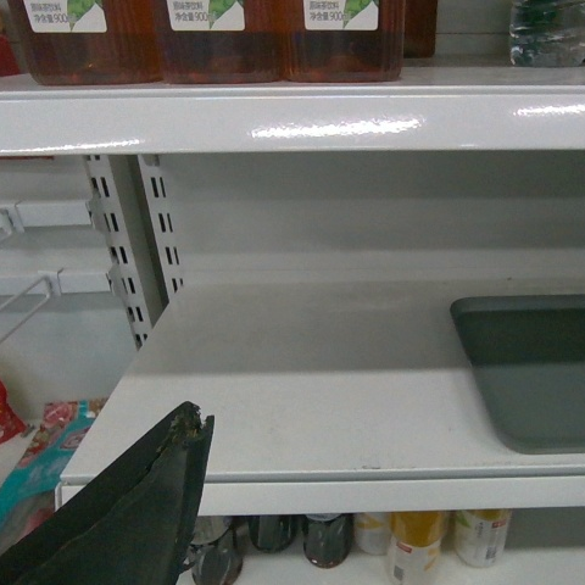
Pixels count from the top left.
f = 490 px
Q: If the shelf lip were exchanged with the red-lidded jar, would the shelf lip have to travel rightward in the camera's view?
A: no
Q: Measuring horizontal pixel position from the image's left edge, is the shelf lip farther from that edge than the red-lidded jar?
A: yes
